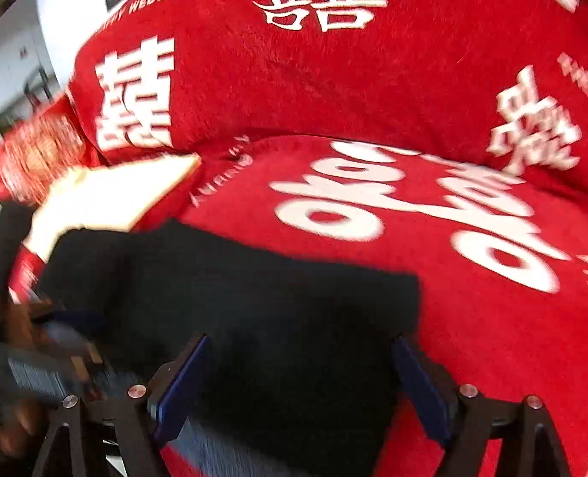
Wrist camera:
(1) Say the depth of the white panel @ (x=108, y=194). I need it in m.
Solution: 0.473 meters or so.
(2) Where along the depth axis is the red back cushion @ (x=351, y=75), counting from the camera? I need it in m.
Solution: I'd say 0.352 meters.
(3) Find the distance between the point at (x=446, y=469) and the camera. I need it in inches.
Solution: Depth: 1.4 inches.
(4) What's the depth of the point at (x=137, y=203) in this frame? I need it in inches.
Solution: 16.5 inches or so.
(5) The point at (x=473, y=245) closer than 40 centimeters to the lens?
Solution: yes
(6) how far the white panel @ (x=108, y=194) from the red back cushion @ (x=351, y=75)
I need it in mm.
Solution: roughly 535 millimeters
